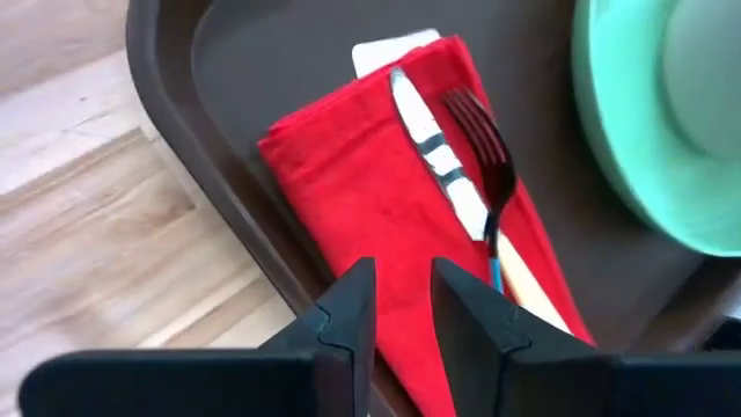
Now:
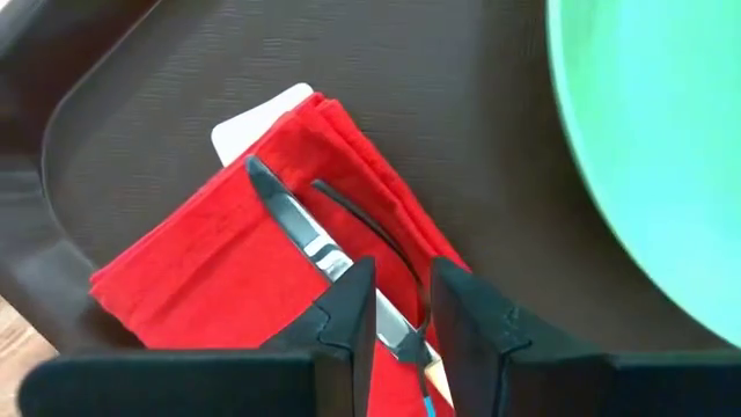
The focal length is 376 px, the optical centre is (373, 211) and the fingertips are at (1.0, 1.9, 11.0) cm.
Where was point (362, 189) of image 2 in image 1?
[470, 106]
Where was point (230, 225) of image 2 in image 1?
[371, 117]
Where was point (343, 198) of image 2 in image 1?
[455, 112]
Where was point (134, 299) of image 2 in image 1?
[304, 153]
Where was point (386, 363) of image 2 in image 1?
[461, 238]
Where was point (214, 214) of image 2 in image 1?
[362, 106]
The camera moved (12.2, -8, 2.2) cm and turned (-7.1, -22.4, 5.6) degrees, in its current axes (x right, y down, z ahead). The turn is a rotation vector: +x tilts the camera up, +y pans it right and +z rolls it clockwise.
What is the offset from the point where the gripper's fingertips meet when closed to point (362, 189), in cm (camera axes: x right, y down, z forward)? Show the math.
Match in image 1: (470, 106)
Lens distortion: small
With the camera's turn undone = (470, 106) rotated by (7.1, 22.4, -5.6) degrees = (648, 5)
Parallax in x = 648 - 362 = 286 px
Pixels from centre = 648 - 373 = 275 px
Depth = (focal length · move right - pixels from centre · move ahead) / parallax = (376 · 12.2 - 275 · 2.2) / 286 = (4587.2 - 605) / 286 = 3982.2 / 286 = 13.9 cm
Right of the camera = (x - centre x) · depth / focal length = (362 - 373) · 13.9 / 376 = -0.4 cm
Down from the camera = (y - centre y) · depth / focal length = (189 - 211) · 13.9 / 376 = -0.8 cm
Offset = (right, down, depth) - fingertips = (-0.4, -0.8, 13.9) - (1.0, 1.9, 11.0) = (-1.4, -2.7, 2.9) cm
If I closed now, would that point be between the fingertips? no
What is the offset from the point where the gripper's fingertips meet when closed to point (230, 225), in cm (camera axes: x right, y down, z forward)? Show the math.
Match in image 1: (371, 117)
Lens distortion: small
With the camera's turn undone = (371, 117) rotated by (7.1, 22.4, -5.6) degrees = (516, 49)
Parallax in x = 516 - 230 = 286 px
Pixels from centre = 516 - 373 = 143 px
Depth = (focal length · move right - pixels from centre · move ahead) / parallax = (376 · 12.2 - 143 · 2.2) / 286 = (4587.2 - 314.6) / 286 = 4272.6 / 286 = 14.9 cm
Right of the camera = (x - centre x) · depth / focal length = (230 - 373) · 14.9 / 376 = -5.7 cm
Down from the camera = (y - centre y) · depth / focal length = (225 - 211) · 14.9 / 376 = 0.6 cm
Offset = (right, down, depth) - fingertips = (-5.7, 0.6, 14.9) - (1.0, 1.9, 11.0) = (-6.7, -1.3, 3.9) cm
If I closed now, would that point be between the fingertips? no
